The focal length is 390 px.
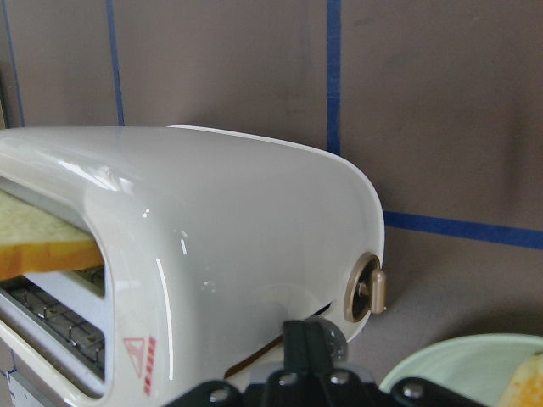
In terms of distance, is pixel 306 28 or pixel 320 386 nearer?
pixel 320 386

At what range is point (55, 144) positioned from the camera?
18.1 centimetres

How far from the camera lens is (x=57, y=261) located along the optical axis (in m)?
0.16

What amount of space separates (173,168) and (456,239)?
166mm

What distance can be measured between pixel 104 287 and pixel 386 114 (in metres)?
0.18

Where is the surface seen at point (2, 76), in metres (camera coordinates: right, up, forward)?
(-0.384, 0.180, 0.556)

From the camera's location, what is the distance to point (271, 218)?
16.7 cm

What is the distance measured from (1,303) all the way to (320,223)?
0.20 m

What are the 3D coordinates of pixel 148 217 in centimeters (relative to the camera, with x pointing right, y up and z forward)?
(-4.4, -0.5, 13.9)

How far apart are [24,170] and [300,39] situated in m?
0.18

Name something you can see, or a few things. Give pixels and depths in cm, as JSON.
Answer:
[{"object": "small knob", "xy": [366, 289], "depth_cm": 21.4}]

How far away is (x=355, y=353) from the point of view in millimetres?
290

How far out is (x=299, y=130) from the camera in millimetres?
279

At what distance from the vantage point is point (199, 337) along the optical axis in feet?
0.44

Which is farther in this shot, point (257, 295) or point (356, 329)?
point (356, 329)

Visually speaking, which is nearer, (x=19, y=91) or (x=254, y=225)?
(x=254, y=225)

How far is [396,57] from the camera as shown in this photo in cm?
22.9

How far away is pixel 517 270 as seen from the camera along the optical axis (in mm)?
214
